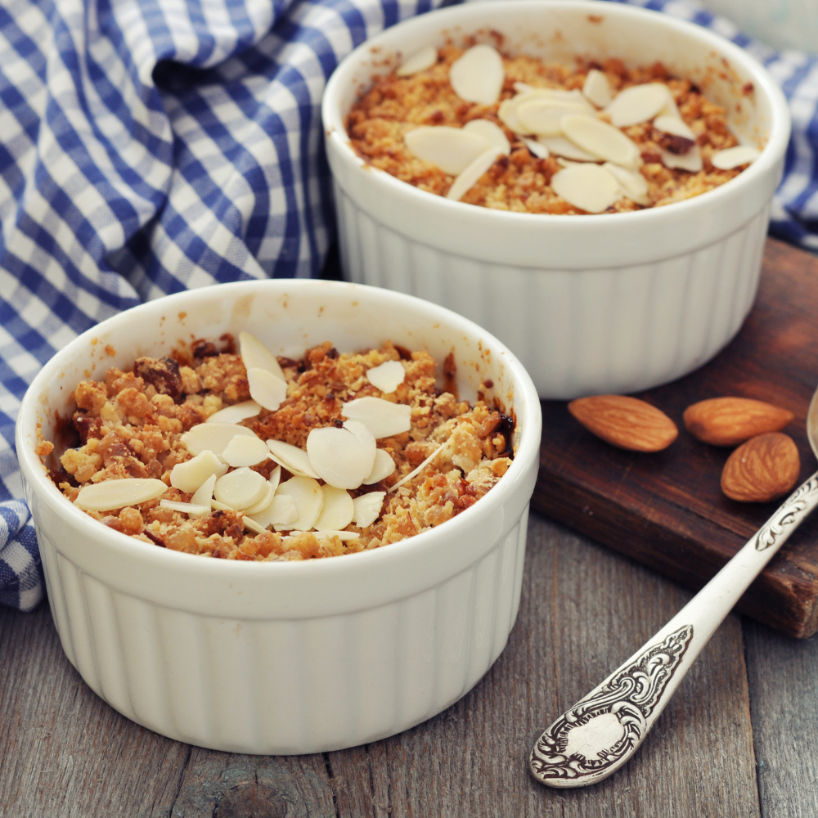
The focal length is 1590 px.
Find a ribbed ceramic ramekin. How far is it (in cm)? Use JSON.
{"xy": [282, 611], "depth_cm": 28.0}
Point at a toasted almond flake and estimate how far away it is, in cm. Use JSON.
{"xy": [119, 493], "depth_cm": 30.4}
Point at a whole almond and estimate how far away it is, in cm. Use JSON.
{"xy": [625, 422], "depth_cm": 36.7}
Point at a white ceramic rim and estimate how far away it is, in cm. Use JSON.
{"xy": [307, 565], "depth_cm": 27.8}
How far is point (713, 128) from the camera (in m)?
0.410
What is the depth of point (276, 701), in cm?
29.3
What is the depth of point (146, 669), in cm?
29.7
